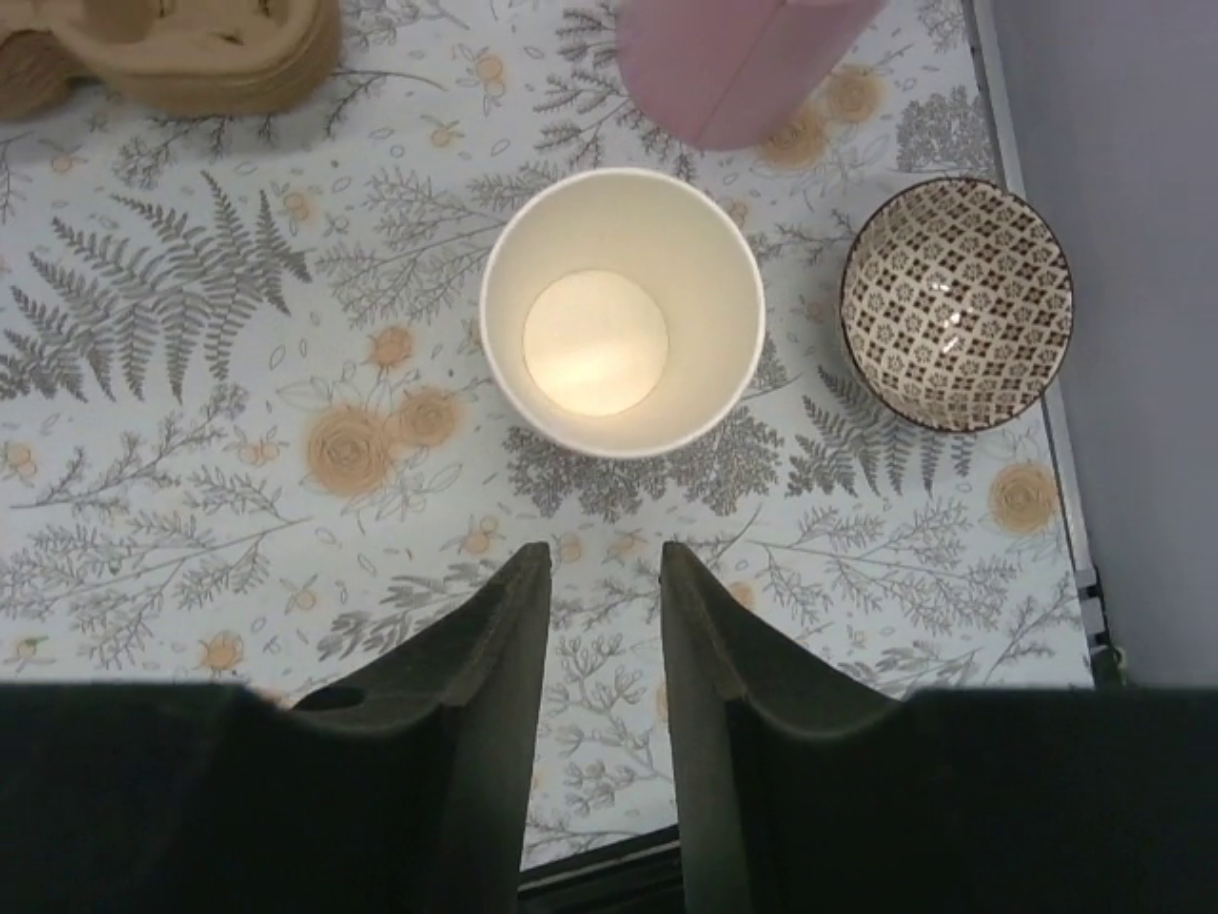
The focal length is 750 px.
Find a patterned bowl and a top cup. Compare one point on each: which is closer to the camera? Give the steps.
Patterned bowl: pixel (958, 290), depth ~ 38.9 cm
Top cup: pixel (623, 303), depth ~ 30.6 cm
Comparison: 30.6 < 38.9
Closer to the camera: top cup
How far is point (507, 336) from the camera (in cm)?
26.3
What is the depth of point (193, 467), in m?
0.362
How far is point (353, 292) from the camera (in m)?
0.368
